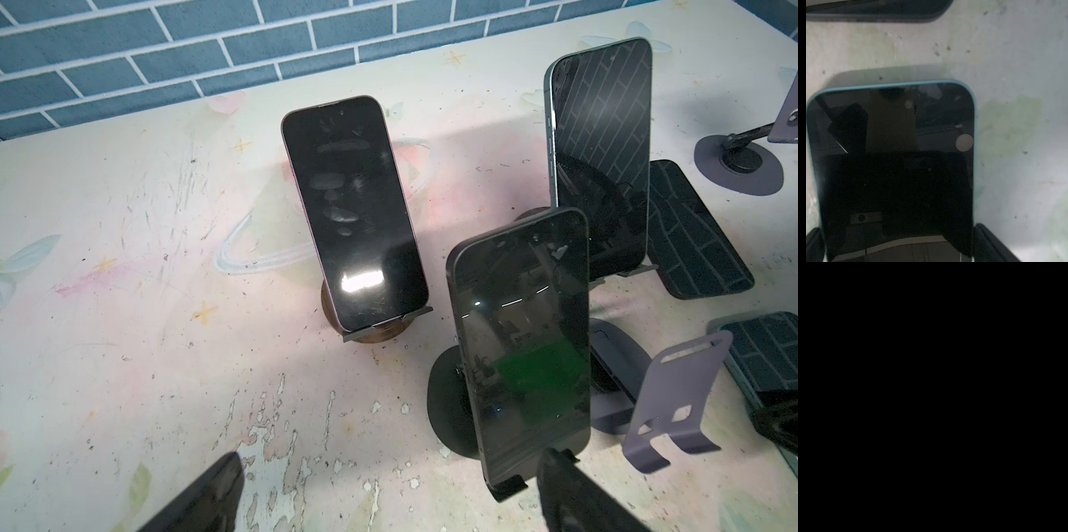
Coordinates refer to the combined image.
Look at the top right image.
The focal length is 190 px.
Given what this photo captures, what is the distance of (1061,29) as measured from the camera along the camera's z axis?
0.321ft

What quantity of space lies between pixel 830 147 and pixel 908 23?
0.06 m

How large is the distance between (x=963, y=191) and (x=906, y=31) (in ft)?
0.23

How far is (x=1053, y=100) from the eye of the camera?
105 mm

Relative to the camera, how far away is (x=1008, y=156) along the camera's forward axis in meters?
0.10

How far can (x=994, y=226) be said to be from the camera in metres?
0.11

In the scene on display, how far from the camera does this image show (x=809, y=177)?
80 mm

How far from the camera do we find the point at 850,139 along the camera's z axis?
0.07m

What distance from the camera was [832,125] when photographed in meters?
0.07

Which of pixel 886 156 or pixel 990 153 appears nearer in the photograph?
pixel 886 156

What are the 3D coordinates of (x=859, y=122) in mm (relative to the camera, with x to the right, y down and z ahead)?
(-33, -3, 74)

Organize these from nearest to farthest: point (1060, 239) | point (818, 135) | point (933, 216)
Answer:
point (818, 135) < point (933, 216) < point (1060, 239)

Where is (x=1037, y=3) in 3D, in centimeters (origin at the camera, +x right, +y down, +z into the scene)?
(4.2, -5.2, 9.3)

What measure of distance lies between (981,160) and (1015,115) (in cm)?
2.6

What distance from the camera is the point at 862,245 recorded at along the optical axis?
0.09 m

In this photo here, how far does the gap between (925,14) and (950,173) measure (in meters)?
0.06

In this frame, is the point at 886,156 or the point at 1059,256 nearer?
the point at 886,156
